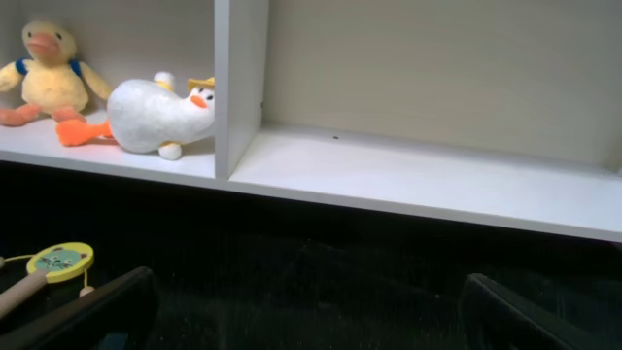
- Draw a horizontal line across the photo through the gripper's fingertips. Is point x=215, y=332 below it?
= yes
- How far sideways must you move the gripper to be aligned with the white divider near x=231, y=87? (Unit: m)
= left: 0.086
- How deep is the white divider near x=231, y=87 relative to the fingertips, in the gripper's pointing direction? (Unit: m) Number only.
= 0.215
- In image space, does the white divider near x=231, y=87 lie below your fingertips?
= no
